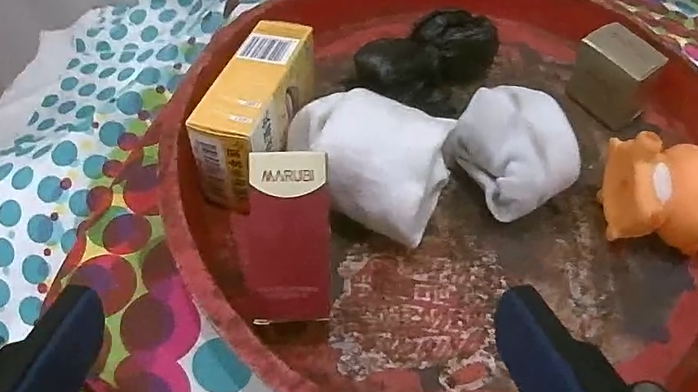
Starting at the orange toy in the picture, would you move down or up to reach the yellow barcode box near 249,105?
Answer:
Up
Direction check: does moving the orange toy to the round red tray near 403,371 mean going left or right in the image?
Answer:
Left
is the yellow barcode box near 249,105 left or right of the small tan box near 611,69 in this picture?
Answer:
Left
